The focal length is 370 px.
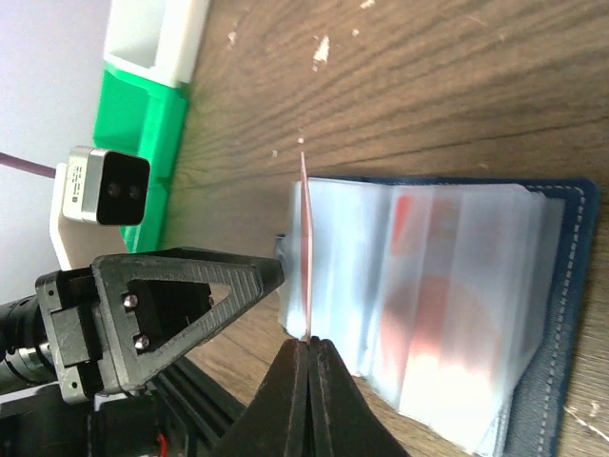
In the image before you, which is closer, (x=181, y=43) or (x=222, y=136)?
(x=222, y=136)

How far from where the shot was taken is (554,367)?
120 millimetres

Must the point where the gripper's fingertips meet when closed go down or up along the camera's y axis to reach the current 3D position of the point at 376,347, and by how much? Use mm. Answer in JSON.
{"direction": "down", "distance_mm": 21}

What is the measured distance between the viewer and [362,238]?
7.25 inches

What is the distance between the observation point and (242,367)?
297 mm

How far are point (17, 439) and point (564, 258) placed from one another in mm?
432

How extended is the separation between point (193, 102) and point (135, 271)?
12.43 inches

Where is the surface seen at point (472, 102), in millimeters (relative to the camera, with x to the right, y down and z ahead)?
(72, -53, 155)

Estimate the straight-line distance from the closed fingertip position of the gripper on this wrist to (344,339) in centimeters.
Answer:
9.8

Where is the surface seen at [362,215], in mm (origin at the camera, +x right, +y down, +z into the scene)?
(30, -6, 185)

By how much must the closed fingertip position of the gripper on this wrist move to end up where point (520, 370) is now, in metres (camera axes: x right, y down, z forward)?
(0.072, 0.014, 0.030)

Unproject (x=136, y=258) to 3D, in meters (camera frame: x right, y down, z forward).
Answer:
(-0.083, 0.015, 0.184)

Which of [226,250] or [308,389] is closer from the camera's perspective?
[308,389]

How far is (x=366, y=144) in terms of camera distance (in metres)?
0.203

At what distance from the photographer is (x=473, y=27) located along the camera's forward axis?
6.19 inches

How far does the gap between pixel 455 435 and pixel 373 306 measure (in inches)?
2.38

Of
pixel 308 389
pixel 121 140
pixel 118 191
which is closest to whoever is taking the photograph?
pixel 308 389

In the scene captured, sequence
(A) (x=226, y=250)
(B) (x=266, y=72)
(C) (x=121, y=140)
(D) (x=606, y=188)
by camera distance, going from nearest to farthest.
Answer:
1. (D) (x=606, y=188)
2. (B) (x=266, y=72)
3. (A) (x=226, y=250)
4. (C) (x=121, y=140)

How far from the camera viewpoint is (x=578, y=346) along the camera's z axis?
0.119 metres

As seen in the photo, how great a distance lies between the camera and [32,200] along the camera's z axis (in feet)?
1.987

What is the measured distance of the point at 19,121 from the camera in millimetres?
593

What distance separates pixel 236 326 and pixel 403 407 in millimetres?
181

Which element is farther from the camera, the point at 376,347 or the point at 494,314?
the point at 376,347

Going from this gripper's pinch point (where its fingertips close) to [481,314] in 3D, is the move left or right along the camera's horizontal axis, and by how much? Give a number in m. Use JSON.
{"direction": "right", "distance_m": 0.064}

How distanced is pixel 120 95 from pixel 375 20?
1.508ft

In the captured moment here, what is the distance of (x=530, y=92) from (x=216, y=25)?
1.188 ft

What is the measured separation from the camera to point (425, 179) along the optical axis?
171 millimetres
